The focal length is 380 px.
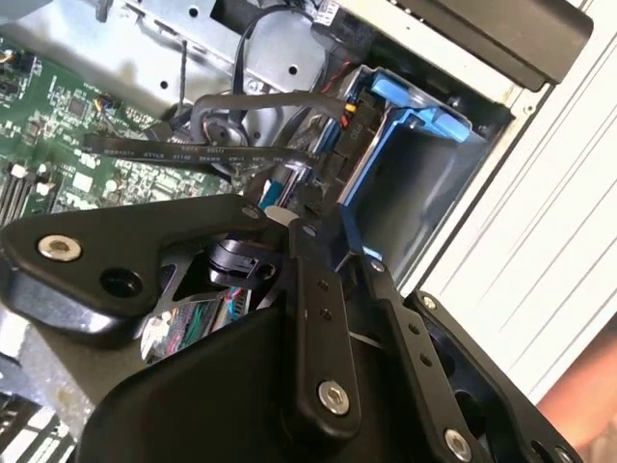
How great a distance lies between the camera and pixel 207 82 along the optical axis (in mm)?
299

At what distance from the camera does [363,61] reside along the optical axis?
0.181m

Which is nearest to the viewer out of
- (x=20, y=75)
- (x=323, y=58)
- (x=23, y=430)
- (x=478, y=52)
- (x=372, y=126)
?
(x=478, y=52)

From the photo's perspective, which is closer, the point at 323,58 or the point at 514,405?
the point at 514,405

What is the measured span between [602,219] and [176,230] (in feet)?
1.321

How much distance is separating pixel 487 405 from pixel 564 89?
33.0cm

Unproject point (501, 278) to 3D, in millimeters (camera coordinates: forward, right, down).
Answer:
(366, 188, 46)

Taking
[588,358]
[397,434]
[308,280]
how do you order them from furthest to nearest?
[588,358]
[308,280]
[397,434]

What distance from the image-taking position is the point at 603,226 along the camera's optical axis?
35.3 cm

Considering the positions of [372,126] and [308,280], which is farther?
[372,126]

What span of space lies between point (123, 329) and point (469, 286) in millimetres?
359

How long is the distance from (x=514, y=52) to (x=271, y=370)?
0.503 ft

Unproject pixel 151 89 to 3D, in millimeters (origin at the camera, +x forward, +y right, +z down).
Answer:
(301, -123, -112)

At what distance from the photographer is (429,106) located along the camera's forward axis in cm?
18.1

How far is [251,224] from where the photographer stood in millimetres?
105

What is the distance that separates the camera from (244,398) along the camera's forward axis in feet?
0.211

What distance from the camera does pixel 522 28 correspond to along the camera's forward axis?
0.148 m

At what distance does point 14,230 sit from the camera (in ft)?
0.218

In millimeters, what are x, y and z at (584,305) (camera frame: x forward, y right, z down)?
(378, 278, 75)

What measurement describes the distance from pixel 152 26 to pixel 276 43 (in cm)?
13.6

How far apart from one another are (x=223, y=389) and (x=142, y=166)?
0.917 ft

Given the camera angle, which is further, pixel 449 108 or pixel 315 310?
pixel 449 108

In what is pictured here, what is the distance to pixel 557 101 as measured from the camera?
1.052ft
